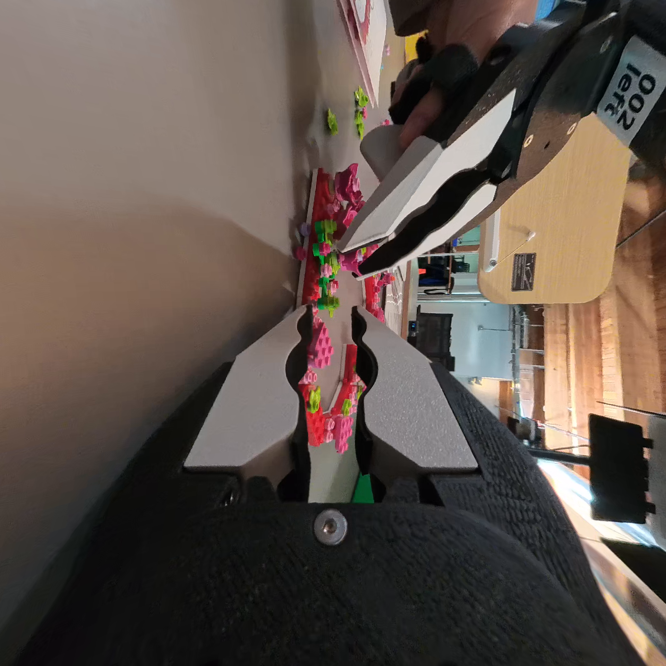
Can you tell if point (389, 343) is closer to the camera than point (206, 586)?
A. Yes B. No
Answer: B
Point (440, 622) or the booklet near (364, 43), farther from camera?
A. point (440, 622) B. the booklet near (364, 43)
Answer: B
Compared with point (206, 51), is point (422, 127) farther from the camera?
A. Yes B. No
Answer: A
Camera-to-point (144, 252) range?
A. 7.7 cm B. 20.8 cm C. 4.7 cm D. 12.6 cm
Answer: A
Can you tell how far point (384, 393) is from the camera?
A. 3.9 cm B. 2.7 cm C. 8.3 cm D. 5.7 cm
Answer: C
